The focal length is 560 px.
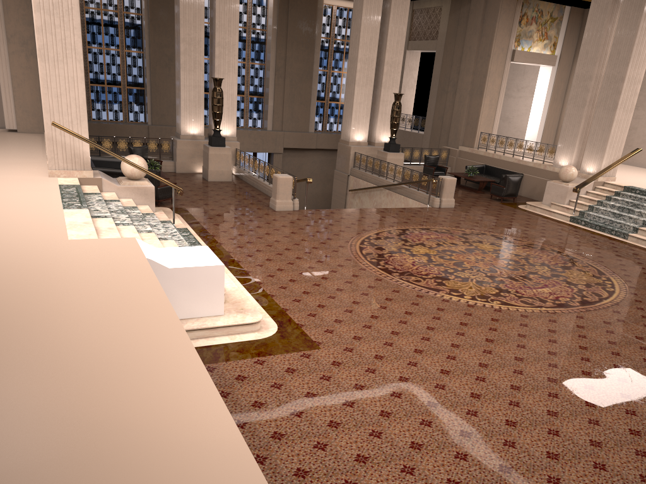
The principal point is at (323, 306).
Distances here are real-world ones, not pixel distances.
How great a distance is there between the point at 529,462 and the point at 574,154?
14.2 meters

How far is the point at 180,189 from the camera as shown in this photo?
10337 millimetres

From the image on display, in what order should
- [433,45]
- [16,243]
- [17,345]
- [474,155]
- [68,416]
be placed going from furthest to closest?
[433,45] > [474,155] > [16,243] > [17,345] > [68,416]

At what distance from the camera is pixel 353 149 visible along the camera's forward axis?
19.1m

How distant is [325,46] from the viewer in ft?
82.1

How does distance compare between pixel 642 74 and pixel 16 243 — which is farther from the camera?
pixel 642 74

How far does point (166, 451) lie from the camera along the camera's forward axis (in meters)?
3.16

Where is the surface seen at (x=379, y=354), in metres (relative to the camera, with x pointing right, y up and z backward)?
(0.68, -0.59, -6.68)

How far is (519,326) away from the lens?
7.89m

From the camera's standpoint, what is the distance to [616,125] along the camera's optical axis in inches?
608

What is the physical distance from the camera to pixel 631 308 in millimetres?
8987

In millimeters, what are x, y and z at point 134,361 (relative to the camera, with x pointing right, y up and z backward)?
(-1383, -409, -4081)

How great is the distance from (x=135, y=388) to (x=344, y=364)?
3.03 m

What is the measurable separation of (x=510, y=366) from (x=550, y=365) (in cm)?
54

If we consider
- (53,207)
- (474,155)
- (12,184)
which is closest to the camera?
(53,207)

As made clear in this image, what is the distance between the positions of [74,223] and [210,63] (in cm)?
1143

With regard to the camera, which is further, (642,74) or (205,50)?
(205,50)

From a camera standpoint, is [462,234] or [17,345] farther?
[462,234]

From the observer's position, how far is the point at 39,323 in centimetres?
452

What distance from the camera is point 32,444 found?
3.12 meters

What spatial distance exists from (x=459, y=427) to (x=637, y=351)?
141 inches

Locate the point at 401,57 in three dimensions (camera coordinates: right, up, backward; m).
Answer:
(2.67, 8.43, -18.87)

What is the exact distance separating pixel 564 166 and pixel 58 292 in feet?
52.2
